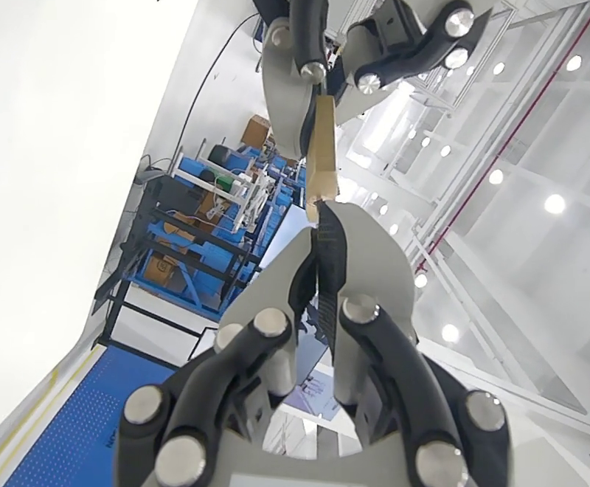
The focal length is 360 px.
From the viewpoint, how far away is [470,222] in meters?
6.64

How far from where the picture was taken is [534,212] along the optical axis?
5.52 m

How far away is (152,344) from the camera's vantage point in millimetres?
3459

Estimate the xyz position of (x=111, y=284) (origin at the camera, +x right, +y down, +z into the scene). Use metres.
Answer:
(-1.343, 0.304, 2.650)

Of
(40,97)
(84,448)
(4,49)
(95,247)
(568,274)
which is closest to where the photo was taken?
(4,49)

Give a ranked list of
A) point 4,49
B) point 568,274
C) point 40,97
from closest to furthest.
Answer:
point 4,49, point 40,97, point 568,274

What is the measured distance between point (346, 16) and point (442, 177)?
4883 mm

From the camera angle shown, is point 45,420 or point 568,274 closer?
point 45,420

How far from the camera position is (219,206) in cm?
301.4

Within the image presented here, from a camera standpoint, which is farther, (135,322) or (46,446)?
(135,322)

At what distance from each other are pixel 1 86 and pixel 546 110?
24.000ft

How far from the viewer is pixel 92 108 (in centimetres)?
32.9

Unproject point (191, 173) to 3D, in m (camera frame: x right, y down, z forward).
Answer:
(-0.856, -0.605, 3.032)

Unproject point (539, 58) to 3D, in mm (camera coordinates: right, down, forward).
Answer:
(4088, -3057, 5461)

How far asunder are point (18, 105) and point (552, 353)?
5919mm

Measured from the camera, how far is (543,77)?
18.188 feet

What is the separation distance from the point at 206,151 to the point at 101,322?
6.729ft

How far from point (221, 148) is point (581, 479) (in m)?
4.89

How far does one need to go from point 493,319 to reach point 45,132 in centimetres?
632.4

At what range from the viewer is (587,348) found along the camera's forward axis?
4.39 m

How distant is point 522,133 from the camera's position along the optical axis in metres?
5.95

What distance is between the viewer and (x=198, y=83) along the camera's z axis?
2642 millimetres

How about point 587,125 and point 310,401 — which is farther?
point 587,125
